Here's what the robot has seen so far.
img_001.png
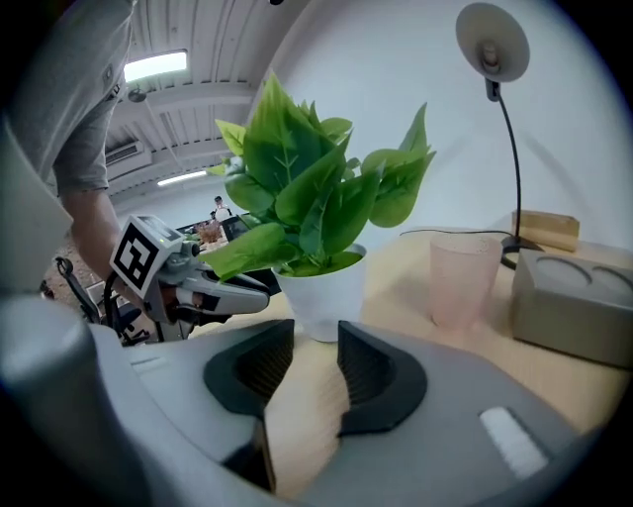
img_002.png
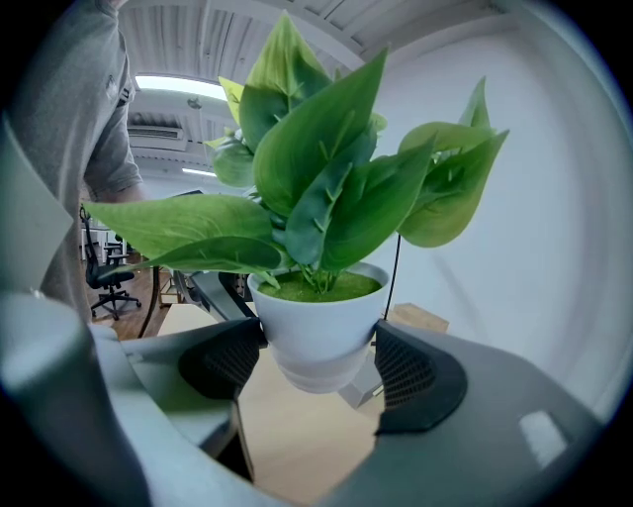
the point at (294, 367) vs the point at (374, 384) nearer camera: The point at (294, 367)
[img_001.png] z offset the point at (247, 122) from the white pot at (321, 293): 169.0 centimetres
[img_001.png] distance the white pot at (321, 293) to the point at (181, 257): 18.5 centimetres
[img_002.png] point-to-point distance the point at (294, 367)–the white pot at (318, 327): 4.1 centimetres
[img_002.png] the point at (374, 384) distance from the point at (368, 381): 1.3 centimetres
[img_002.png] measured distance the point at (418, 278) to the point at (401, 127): 89.4 centimetres
